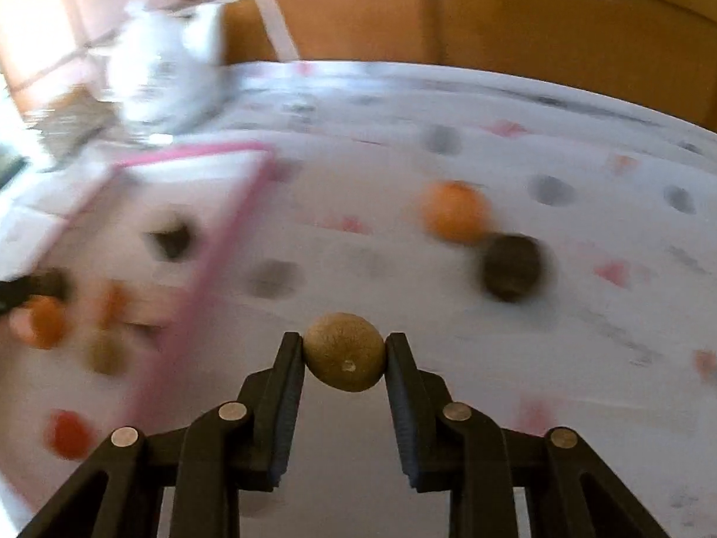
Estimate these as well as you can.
<question>For my lab report, what is the width of the small tan round fruit at (344,359)?</question>
<answer>approximately 0.024 m</answer>
<question>From where the camera stands, is the tabletop at (616,295) or the small tan round fruit at (344,359) closer?</question>
<answer>the small tan round fruit</answer>
<question>Report the point-to-point distance between the small tan round fruit at (344,359) and the tabletop at (616,295).</question>
<answer>approximately 0.185 m</answer>
